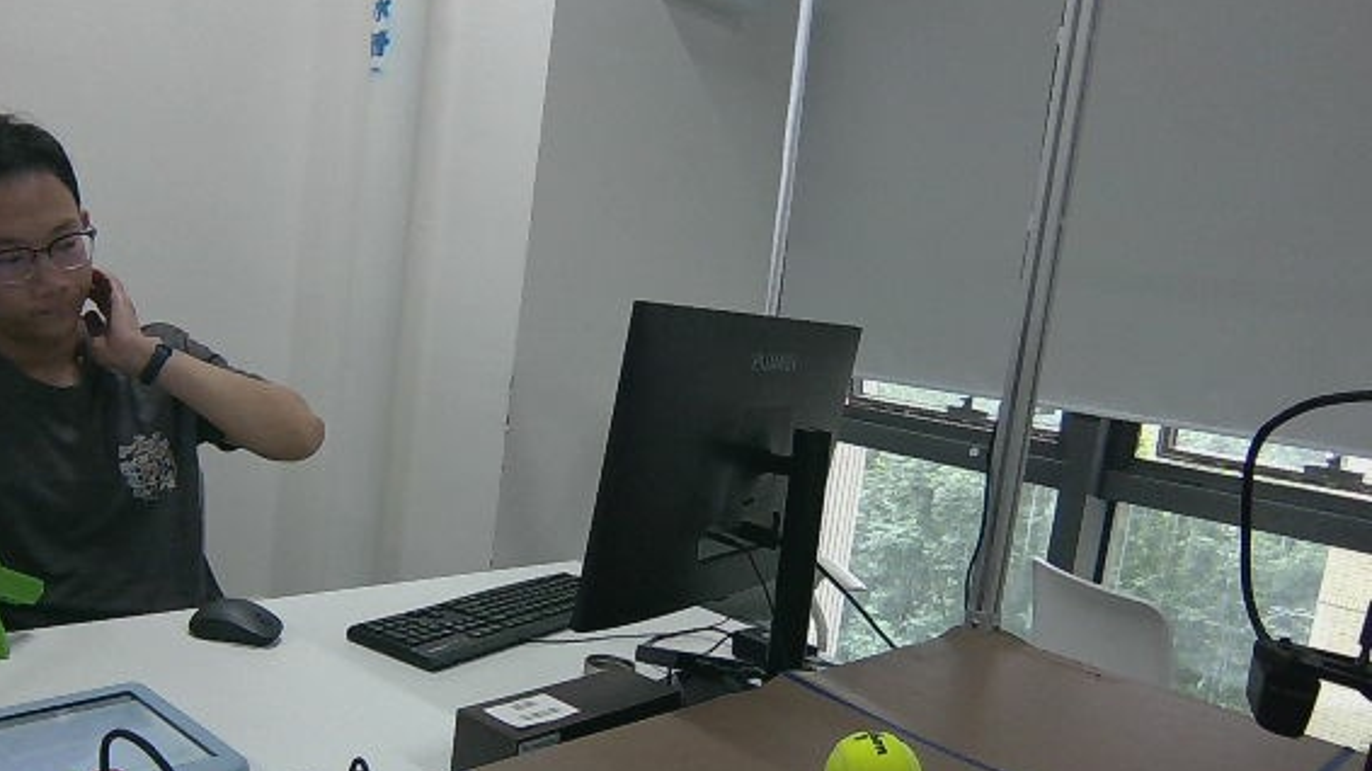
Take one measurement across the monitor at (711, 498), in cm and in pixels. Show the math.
Actual size ≈ 31.6 cm
Edges: (693, 605), (744, 314)
Size in the image = √((744 - 693)² + (605 - 314)²) = 295 px
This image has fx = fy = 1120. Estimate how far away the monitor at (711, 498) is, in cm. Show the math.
Distance from the camera = focal length × actual size / size in the image = 1120 × 31.6 / 295 = 120.0 cm
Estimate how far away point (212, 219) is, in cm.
257.3
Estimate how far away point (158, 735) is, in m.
0.968
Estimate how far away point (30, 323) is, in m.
1.256
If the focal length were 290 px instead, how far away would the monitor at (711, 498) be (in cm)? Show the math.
Distance from the camera = focal length × actual size / size in the image = 290 × 31.6 / 295 = 31.1 cm
